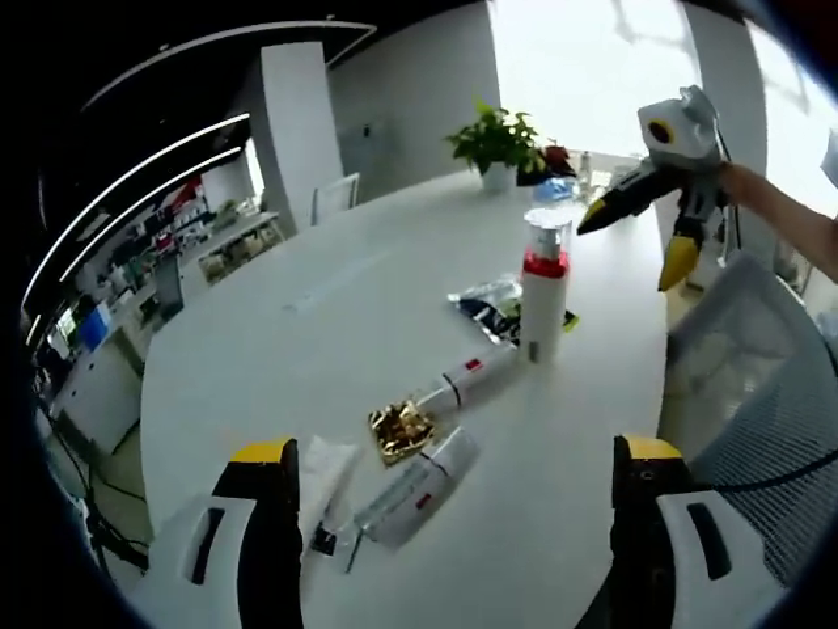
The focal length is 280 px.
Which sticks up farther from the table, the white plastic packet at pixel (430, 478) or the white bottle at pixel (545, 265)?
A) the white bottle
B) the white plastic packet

A) the white bottle

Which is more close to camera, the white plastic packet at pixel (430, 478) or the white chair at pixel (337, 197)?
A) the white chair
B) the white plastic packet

B) the white plastic packet

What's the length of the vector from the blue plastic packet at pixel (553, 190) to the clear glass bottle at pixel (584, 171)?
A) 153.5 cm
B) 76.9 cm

B) 76.9 cm

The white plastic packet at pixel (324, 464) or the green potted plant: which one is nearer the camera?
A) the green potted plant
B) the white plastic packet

B) the white plastic packet

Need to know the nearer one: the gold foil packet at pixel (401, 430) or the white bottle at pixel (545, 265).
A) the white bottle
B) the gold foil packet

A) the white bottle

